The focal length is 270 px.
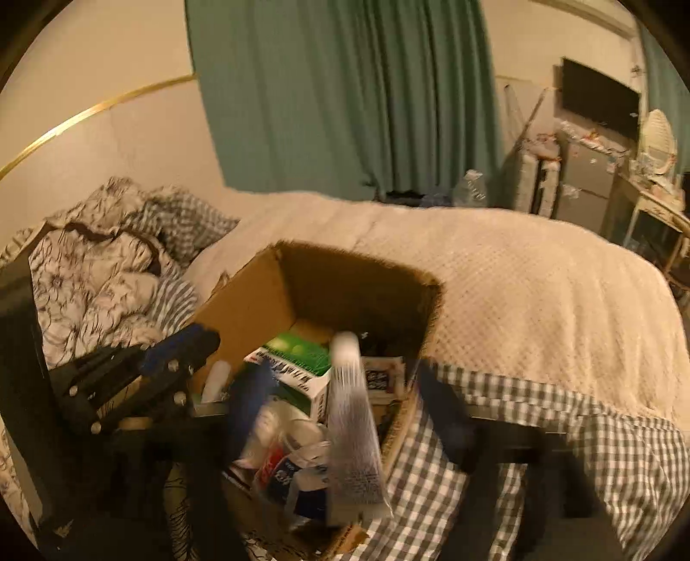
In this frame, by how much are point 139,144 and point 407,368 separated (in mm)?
859

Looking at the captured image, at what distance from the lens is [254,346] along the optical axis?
0.34 meters

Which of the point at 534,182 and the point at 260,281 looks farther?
the point at 534,182

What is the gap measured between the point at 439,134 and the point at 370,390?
2166 millimetres

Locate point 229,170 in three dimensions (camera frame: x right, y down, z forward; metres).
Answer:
(-0.438, -0.458, 0.879)

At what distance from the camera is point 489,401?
0.26 metres

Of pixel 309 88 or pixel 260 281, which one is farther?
pixel 309 88

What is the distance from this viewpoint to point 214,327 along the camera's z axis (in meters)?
0.28

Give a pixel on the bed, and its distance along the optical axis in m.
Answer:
(539, 294), 0.306 m

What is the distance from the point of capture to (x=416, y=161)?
2028mm

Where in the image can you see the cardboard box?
(259, 298)

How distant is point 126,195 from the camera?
1.394 feet

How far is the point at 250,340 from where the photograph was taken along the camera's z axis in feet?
1.09

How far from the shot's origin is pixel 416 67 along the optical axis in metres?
1.48

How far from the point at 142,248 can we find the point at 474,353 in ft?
1.93

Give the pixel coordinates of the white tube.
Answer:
[352, 432]

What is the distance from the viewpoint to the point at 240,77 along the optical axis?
0.76 meters

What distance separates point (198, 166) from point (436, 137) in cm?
185.9

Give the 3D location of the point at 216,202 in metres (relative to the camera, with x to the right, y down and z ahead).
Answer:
(-0.402, -0.278, 0.743)
